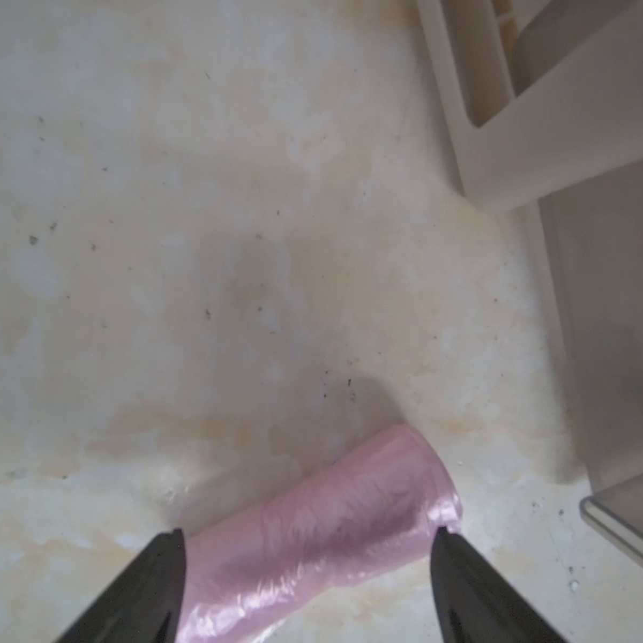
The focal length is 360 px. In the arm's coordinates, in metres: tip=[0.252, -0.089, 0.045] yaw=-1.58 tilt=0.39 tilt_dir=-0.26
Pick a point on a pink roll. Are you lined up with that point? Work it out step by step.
Pink roll: at (332, 516)
Spot straight below the gripper: (292, 504)
Gap right in the picture ≈ 0.012 m
Gap up in the picture ≈ -0.002 m
Picture right, in the arm's axes = (cos(yaw), sin(yaw)) = (cos(-1.58), sin(-1.58)) = (-0.009, -1.000)
Picture up, in the arm's axes = (-sin(yaw), cos(yaw)) = (1.000, -0.009)
Move = gap right × picture right + gap up × picture up = 0.012 × (-0.009, -1.000) + (-0.002) × (1.000, -0.009) = (-0.002, -0.012) m
Target = tip + move = (0.252, -0.089) + (-0.002, -0.012) = (0.250, -0.101) m
Distance to move = √((-0.002)² + (-0.012)²) = 0.012 m
Lined up (within 0.02 m)? 0.012 < 0.02, so yes
